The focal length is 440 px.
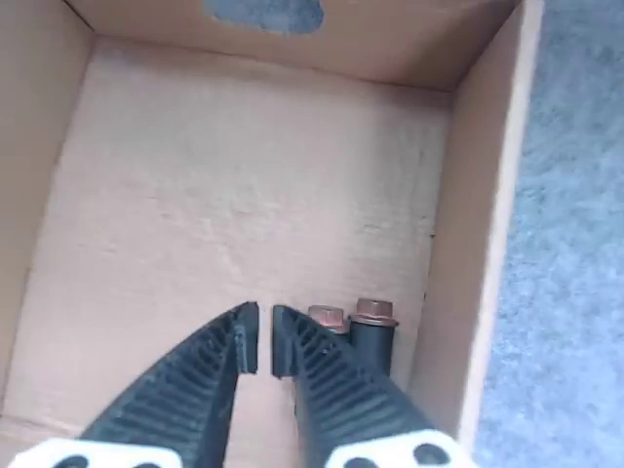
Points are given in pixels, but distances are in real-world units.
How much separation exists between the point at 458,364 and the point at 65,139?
0.193 m

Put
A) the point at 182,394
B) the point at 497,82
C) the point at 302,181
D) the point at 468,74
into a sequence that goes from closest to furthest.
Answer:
the point at 182,394
the point at 497,82
the point at 468,74
the point at 302,181

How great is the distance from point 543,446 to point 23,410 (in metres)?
0.220

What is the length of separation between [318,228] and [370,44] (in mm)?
78

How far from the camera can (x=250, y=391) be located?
0.614 ft

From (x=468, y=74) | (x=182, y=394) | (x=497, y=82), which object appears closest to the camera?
(x=182, y=394)

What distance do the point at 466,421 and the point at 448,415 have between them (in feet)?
0.037

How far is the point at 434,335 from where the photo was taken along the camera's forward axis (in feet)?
0.524

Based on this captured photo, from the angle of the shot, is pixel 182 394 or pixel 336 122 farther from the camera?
pixel 336 122

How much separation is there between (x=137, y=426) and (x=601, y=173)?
198mm

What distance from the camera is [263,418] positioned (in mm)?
186

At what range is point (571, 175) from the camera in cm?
18.9

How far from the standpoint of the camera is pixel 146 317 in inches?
7.66

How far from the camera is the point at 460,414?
0.120 meters

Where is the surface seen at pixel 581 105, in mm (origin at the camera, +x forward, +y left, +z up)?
(192, -120, 52)

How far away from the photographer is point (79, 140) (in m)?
0.207

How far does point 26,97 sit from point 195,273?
0.331 feet

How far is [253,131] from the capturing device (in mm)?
202

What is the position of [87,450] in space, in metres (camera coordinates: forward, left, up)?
(0.072, 0.035, -0.036)

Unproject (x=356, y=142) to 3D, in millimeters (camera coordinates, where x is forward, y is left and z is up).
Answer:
(198, -23, 37)

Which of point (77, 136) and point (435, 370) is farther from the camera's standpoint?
point (77, 136)

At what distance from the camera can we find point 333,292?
7.47 inches

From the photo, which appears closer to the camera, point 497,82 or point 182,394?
point 182,394
